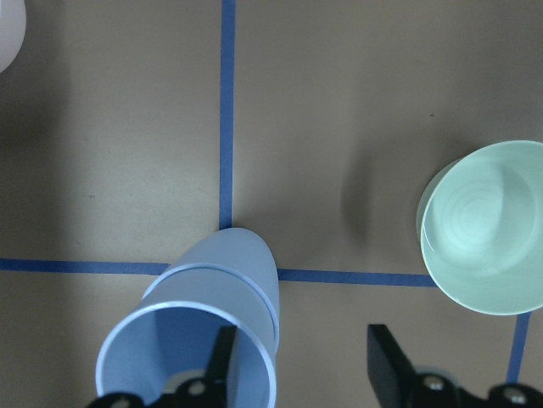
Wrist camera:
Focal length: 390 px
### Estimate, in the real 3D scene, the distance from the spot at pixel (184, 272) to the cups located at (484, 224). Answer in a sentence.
It's about 9.3 in.

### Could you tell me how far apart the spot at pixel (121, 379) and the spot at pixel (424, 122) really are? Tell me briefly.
Around 10.1 in, point to point.

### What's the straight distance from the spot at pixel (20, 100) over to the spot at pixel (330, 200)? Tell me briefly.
About 9.6 in, straight-line.

